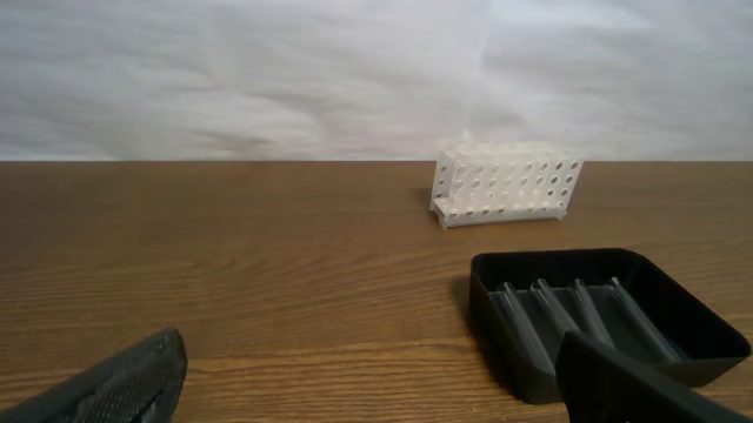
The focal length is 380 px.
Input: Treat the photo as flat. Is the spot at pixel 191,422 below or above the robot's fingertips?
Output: below
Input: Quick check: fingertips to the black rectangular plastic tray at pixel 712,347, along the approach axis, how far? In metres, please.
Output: 0.162 metres
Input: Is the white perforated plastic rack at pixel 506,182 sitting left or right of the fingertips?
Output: right
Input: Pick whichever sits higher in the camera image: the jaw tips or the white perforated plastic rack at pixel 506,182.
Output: the white perforated plastic rack at pixel 506,182
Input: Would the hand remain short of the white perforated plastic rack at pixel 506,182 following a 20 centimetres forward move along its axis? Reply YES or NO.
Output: YES
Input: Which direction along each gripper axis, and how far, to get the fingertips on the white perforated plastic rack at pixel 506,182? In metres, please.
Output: right 0.160 metres; down 0.102 metres; forward 0.375 metres
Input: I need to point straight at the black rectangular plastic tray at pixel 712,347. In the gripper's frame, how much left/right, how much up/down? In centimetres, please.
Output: right 27.2 centimetres; down 15.8 centimetres
